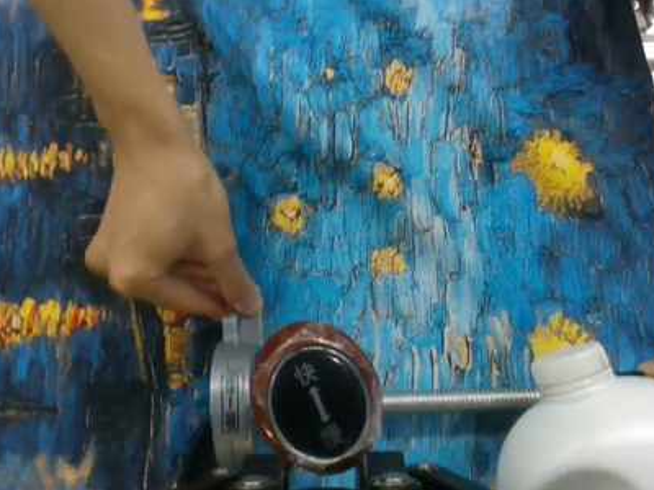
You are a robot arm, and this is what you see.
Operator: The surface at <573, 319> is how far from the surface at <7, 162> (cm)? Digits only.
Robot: 40.3
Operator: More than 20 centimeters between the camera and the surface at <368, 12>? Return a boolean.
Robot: true
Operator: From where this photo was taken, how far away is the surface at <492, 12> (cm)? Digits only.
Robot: 52.9
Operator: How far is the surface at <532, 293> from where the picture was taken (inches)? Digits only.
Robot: 19.2
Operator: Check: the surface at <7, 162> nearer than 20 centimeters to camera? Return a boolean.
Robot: false
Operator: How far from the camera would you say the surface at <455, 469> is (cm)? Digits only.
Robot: 47.0
